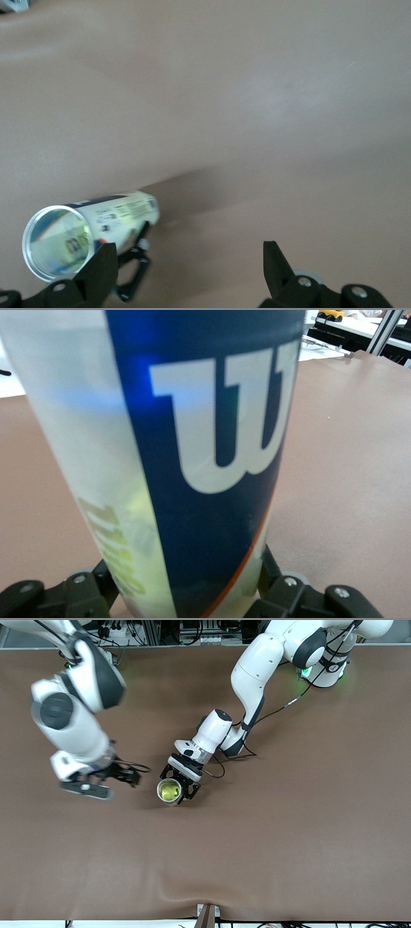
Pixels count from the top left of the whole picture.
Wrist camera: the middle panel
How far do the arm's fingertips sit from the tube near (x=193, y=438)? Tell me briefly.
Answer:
12.0 cm, roughly.
